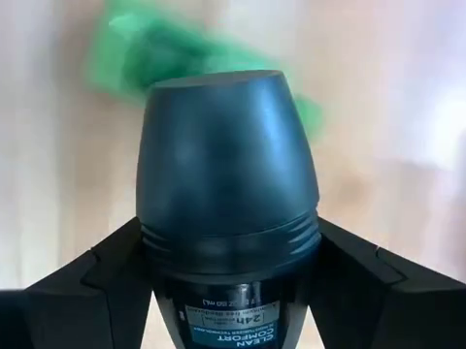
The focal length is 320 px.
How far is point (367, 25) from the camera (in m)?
0.149
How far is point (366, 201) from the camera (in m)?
0.170
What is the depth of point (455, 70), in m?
0.158
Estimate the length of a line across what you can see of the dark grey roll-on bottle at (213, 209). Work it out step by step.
Real span ≈ 4.5 cm
Endpoints: (137, 210), (315, 208)
Apparent span = √((315 - 137)² + (210 - 208)²) = 178 px
